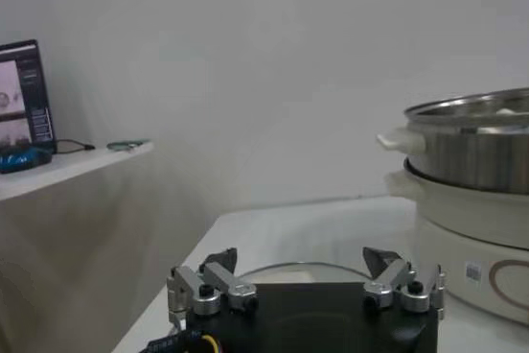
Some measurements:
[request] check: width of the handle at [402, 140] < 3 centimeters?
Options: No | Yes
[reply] No
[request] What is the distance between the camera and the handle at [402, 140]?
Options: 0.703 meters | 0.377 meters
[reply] 0.377 meters
